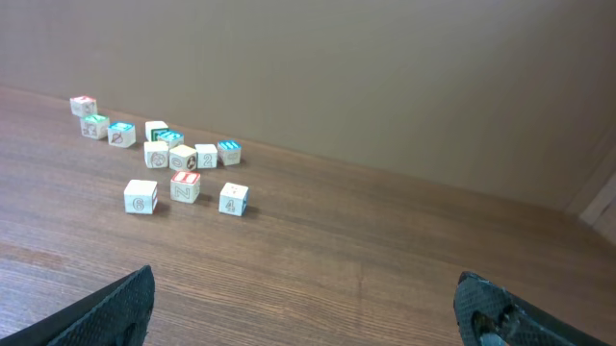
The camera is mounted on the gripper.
Pixel [230, 55] lies at roughly 22 inches from the camera.
The direct distance between pixel [37, 242] and pixel [218, 317] works out to 8 inches.
The distance from pixel [239, 267] to pixel [253, 86] is 14 inches.
Straight-line distance, pixel [524, 232] to pixel [230, 55]: 23 inches.
For pixel [37, 242] versus pixel [253, 86], closer to the camera is pixel [37, 242].
Of pixel [239, 267] and pixel [494, 217], nearest the camera position is pixel [239, 267].
Pixel [524, 232] lies at roughly 21 inches from the camera.
The depth at pixel [218, 317] is 11 inches.
